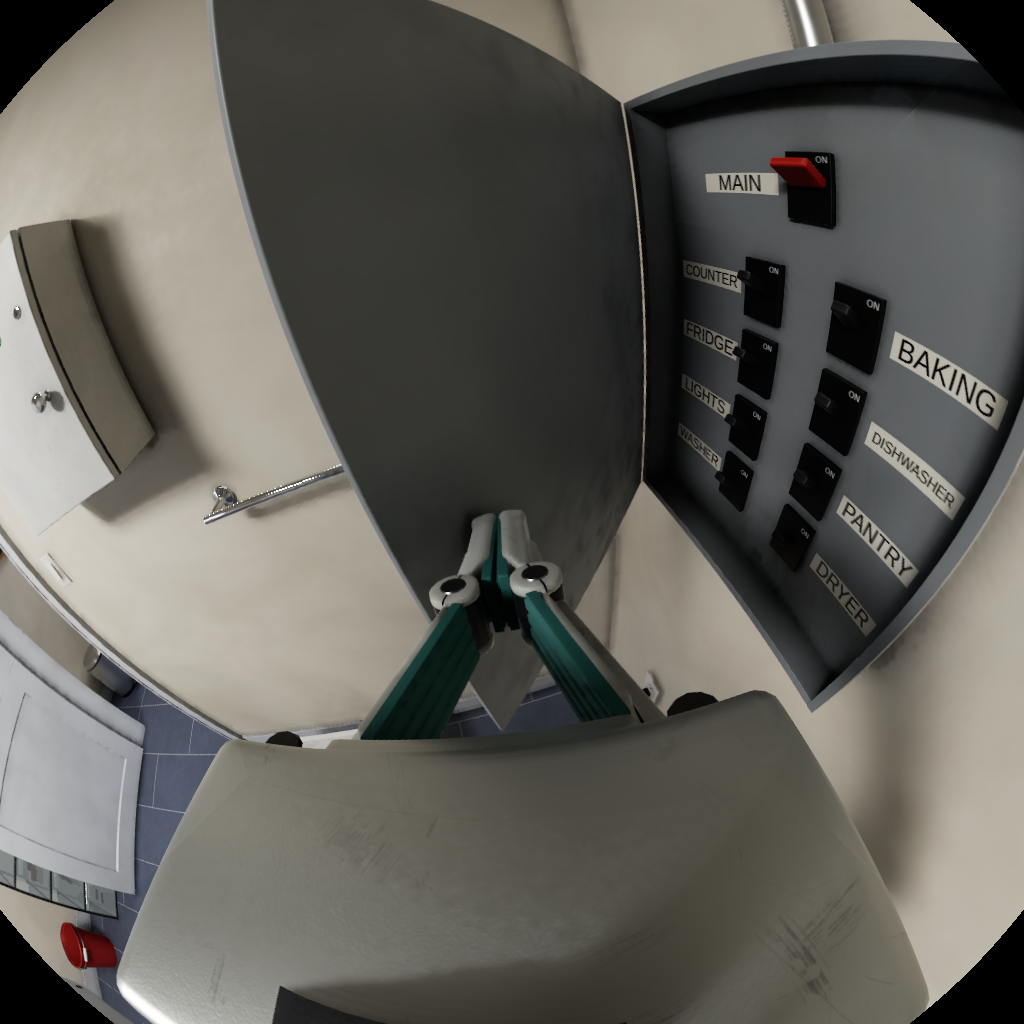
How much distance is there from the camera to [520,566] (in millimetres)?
132

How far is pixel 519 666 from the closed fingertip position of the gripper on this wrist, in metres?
0.16

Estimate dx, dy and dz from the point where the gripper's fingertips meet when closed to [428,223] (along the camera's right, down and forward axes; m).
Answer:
(-0.026, -0.121, -0.060)

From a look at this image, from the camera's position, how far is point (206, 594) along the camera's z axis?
0.74 meters

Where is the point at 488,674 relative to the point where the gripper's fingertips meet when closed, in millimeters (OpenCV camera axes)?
(-11, 91, 73)

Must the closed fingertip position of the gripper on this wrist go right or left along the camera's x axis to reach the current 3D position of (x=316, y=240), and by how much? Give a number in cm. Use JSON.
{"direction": "left", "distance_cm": 5.1}

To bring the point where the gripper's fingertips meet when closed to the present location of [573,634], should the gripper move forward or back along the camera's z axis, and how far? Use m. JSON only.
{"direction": "back", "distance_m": 0.078}

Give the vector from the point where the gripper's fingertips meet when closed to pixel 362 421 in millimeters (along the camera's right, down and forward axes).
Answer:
(-44, -46, -54)

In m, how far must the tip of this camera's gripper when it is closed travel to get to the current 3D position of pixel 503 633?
0.10

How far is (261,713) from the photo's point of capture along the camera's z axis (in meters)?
1.15

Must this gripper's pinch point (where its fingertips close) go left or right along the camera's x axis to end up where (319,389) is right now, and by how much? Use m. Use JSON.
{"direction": "left", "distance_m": 0.052}

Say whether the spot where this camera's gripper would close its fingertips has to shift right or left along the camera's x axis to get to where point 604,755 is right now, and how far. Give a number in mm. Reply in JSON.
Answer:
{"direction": "right", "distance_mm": 16}

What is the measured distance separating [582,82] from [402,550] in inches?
13.18

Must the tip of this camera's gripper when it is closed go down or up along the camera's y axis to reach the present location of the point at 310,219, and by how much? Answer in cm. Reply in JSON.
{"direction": "up", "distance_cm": 9.8}

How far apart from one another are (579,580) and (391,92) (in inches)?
14.76

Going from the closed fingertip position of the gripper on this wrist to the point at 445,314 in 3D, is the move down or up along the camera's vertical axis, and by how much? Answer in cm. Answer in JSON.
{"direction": "up", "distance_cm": 9.2}

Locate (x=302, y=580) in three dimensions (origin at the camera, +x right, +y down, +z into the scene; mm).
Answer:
(-478, 156, 795)

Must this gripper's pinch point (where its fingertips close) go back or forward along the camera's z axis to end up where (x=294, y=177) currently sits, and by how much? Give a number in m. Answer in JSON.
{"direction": "back", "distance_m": 0.105}

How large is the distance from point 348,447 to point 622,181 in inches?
13.00

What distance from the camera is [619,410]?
1.147 feet
